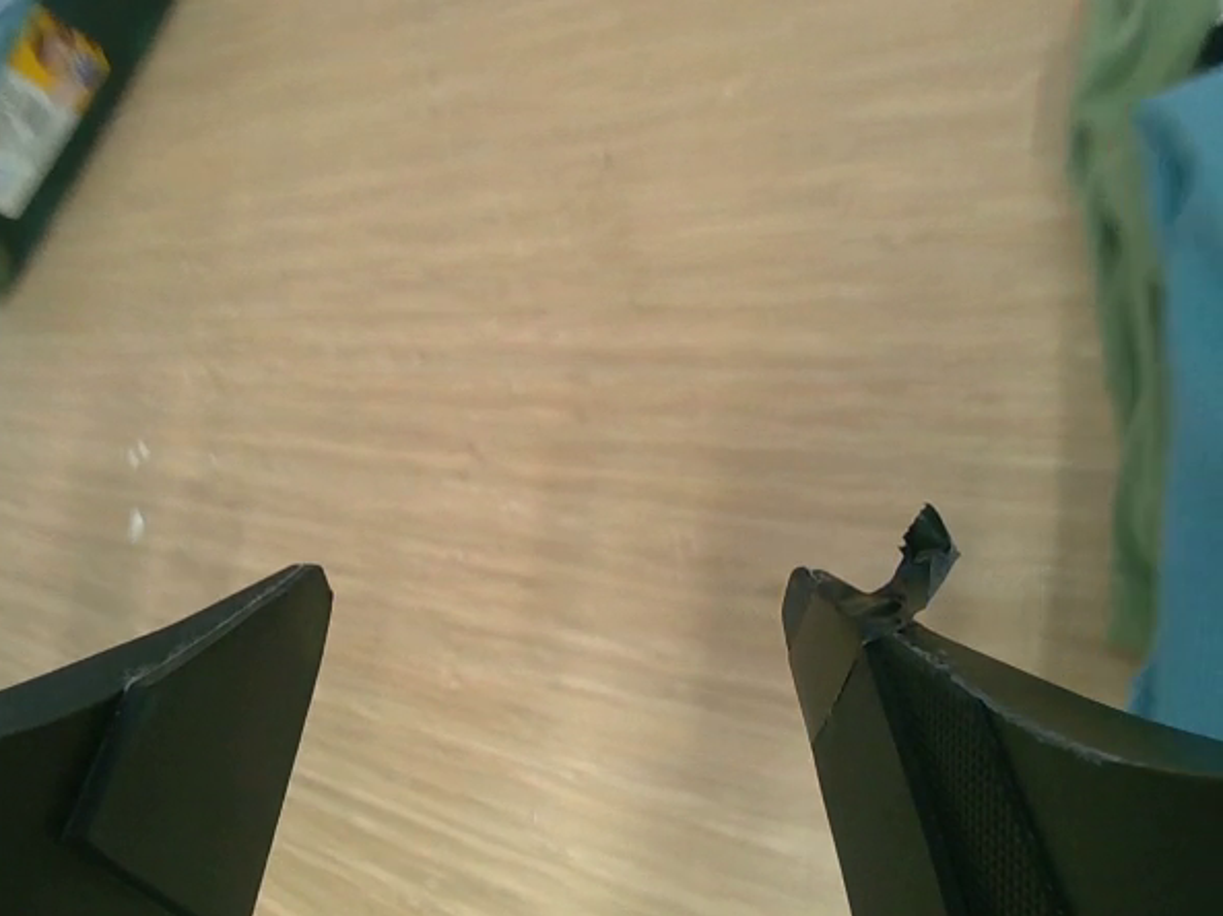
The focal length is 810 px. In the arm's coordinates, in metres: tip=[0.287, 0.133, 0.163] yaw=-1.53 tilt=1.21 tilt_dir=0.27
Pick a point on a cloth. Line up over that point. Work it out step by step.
Cloth: at (1137, 42)
Going straight down, the gripper lands at: (781, 650)
Offset right in the picture ≈ 0.124 m
Offset up in the picture ≈ 0.176 m
Picture right, in the arm's axes = (cos(yaw), sin(yaw)) = (cos(-1.53), sin(-1.53)) = (0.041, -0.999)
Picture up, in the arm's axes = (-sin(yaw), cos(yaw)) = (0.999, 0.041)
Move = offset right * picture right + offset up * picture up = 0.124 * (0.041, -0.999) + 0.176 * (0.999, 0.041) = (0.181, -0.117) m
Goal = tip + move = (0.287, 0.133) + (0.181, -0.117) = (0.468, 0.016) m
Distance to move = sqrt(0.181^2 + (-0.117)^2) = 0.216 m
Lined up to begin with (within 0.02 m)? 0.216 >= 0.02, so no
